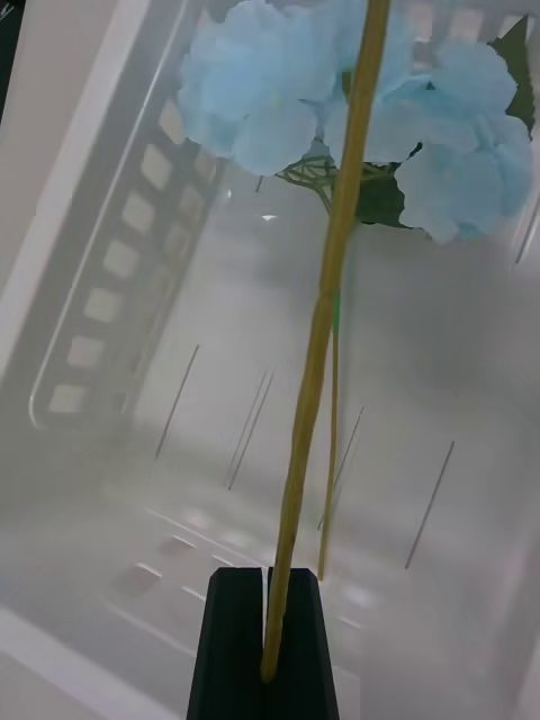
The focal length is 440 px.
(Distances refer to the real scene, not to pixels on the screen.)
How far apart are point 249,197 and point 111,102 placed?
105 mm

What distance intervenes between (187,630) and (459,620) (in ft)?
0.464

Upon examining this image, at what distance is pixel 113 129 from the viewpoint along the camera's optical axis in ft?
0.625

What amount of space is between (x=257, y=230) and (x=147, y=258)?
70 mm

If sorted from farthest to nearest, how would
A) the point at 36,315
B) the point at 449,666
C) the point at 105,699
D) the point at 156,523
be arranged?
1. the point at 156,523
2. the point at 449,666
3. the point at 36,315
4. the point at 105,699

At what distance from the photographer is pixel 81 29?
1.055ft

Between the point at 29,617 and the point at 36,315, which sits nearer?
the point at 29,617

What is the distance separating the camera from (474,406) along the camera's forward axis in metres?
0.236

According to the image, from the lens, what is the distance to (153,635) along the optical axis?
174mm

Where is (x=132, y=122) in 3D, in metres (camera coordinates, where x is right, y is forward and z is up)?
(-0.061, 0.198, 0.108)

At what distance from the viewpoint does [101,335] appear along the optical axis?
228mm

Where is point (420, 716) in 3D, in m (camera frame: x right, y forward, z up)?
(0.064, 0.182, -0.149)

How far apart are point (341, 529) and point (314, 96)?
8.32 inches

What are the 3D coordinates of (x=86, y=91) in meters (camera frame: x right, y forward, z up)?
(-0.077, 0.186, 0.115)

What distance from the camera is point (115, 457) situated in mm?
269

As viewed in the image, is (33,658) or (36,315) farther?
(36,315)

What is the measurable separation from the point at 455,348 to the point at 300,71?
156 mm

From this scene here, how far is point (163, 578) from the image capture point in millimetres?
211

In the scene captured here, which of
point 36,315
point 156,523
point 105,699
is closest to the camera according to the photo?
point 105,699

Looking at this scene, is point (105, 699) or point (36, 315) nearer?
point (105, 699)

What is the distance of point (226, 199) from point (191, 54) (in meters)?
0.090

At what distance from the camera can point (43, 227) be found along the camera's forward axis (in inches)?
7.22

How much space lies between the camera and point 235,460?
26.1cm
